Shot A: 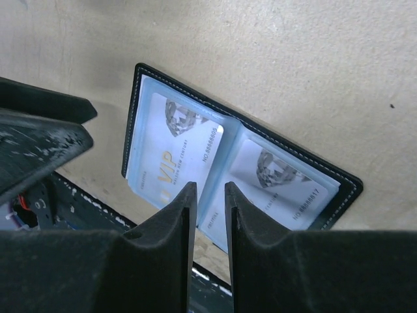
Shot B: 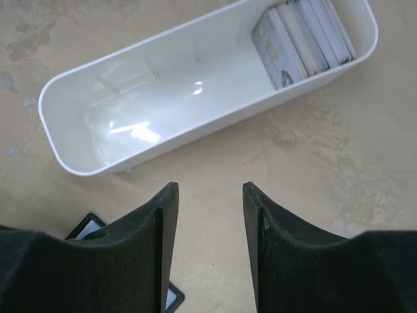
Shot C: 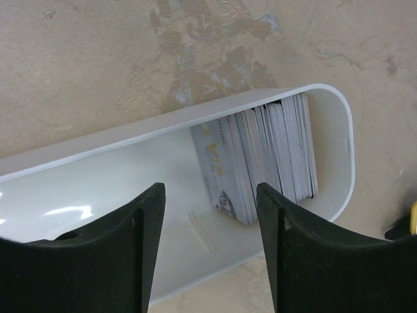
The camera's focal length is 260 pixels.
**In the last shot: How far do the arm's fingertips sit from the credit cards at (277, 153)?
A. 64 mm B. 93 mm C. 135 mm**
A

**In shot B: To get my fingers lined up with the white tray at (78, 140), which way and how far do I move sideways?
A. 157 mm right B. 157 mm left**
B

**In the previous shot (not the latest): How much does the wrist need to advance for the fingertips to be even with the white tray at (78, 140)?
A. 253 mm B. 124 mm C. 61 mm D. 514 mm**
B

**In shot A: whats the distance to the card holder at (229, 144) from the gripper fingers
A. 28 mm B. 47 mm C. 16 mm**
A

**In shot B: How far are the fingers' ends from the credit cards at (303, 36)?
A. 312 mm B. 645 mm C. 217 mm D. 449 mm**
C

